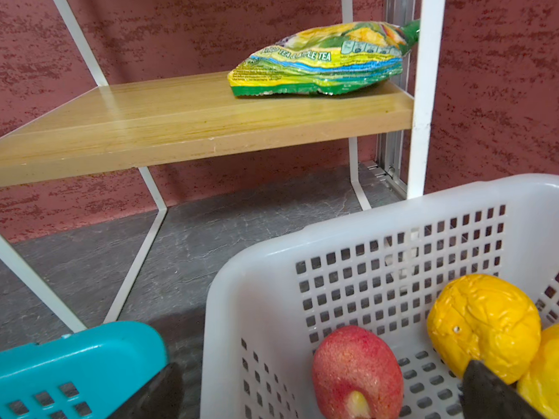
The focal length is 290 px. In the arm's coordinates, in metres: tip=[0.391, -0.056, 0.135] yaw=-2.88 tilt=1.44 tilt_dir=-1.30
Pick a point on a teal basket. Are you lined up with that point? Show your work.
Teal basket: at (28, 367)
Spot straight below the gripper: below the picture
Offset right in the picture ≈ -0.132 m
Offset up in the picture ≈ 0.022 m
Picture right, in the arm's axes = (cos(yaw), sin(yaw)) = (cos(-2.88), sin(-2.88)) = (-0.966, -0.259)
Picture up, in the arm's axes = (-sin(yaw), cos(yaw)) = (0.259, -0.966)
Move = offset right × picture right + offset up × picture up = -0.132 × (-0.966, -0.259) + 0.022 × (0.259, -0.966) = (0.133, 0.013) m
Goal = tip + move = (0.391, -0.056) + (0.133, 0.013) = (0.524, -0.043) m
Length of the move = √(0.133² + 0.013²) = 0.134 m
Lined up (within 0.02 m)? 0.134 ≥ 0.02, so no
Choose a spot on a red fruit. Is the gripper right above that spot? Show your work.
Red fruit: at (355, 379)
Spot straight below the gripper: below the picture
Offset right in the picture ≈ 0.016 m
Offset up in the picture ≈ 0.034 m
Picture right, in the arm's axes = (cos(yaw), sin(yaw)) = (cos(-2.88), sin(-2.88)) = (-0.966, -0.259)
Picture up, in the arm's axes = (-sin(yaw), cos(yaw)) = (0.259, -0.966)
Move = offset right × picture right + offset up × picture up = 0.016 × (-0.966, -0.259) + 0.034 × (0.259, -0.966) = (-0.007, -0.037) m
Goal = tip + move = (0.391, -0.056) + (-0.007, -0.037) = (0.384, -0.093) m
Length of the move = √((-0.007)² + (-0.037)²) = 0.038 m
Lined up (within 0.02 m)? 0.038 ≥ 0.02, so no
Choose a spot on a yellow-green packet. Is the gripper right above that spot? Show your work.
Yellow-green packet: at (321, 60)
Spot straight below the gripper: below the picture
Offset right in the picture ≈ 0.013 m
Offset up in the picture ≈ 0.173 m
Picture right, in the arm's axes = (cos(yaw), sin(yaw)) = (cos(-2.88), sin(-2.88)) = (-0.966, -0.259)
Picture up, in the arm's axes = (-sin(yaw), cos(yaw)) = (0.259, -0.966)
Move = offset right × picture right + offset up × picture up = 0.013 × (-0.966, -0.259) + 0.173 × (0.259, -0.966) = (0.032, -0.170) m
Goal = tip + move = (0.391, -0.056) + (0.032, -0.170) = (0.423, -0.226) m
Length of the move = √(0.032² + (-0.170)²) = 0.173 m
Lined up (within 0.02 m)? 0.173 ≥ 0.02, so no
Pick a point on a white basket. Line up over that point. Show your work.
White basket: at (355, 226)
Spot straight below the gripper: below the picture
Offset right in the picture ≈ 0.026 m
Offset up in the picture ≈ 0.104 m
Picture right, in the arm's axes = (cos(yaw), sin(yaw)) = (cos(-2.88), sin(-2.88)) = (-0.966, -0.259)
Picture up, in the arm's axes = (-sin(yaw), cos(yaw)) = (0.259, -0.966)
Move = offset right × picture right + offset up × picture up = 0.026 × (-0.966, -0.259) + 0.104 × (0.259, -0.966) = (0.002, -0.107) m
Goal = tip + move = (0.391, -0.056) + (0.002, -0.107) = (0.393, -0.163) m
Length of the move = √(0.002² + (-0.107)²) = 0.107 m
Already lined up (within 0.02 m)? 0.107 ≥ 0.02, so no
